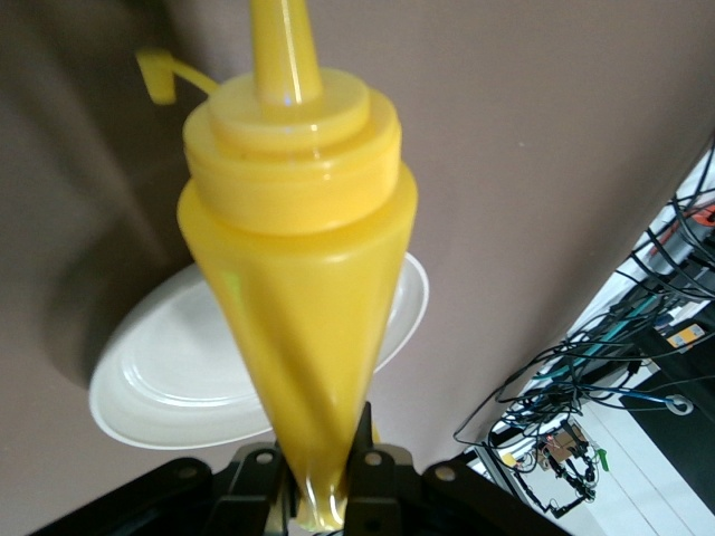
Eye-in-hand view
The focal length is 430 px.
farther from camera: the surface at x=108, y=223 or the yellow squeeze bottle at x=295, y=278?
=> The surface at x=108, y=223 sits farther back.
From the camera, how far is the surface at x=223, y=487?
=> It's 112 mm away.
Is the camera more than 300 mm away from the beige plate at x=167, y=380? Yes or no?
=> no
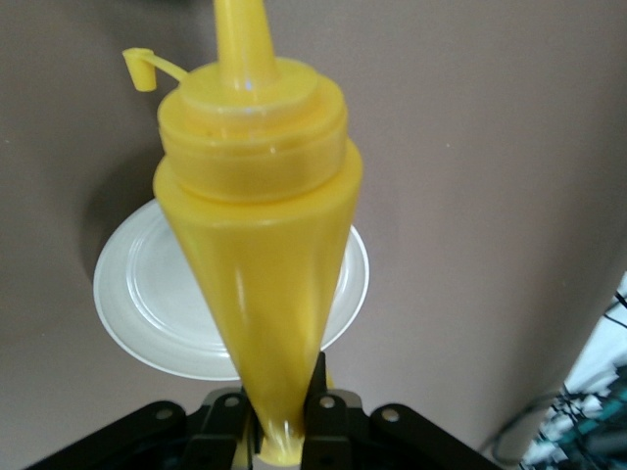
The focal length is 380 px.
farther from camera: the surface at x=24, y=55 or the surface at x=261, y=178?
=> The surface at x=24, y=55 sits farther back.
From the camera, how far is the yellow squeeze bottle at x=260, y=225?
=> It's 95 mm away.
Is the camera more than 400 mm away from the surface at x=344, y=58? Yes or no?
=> no
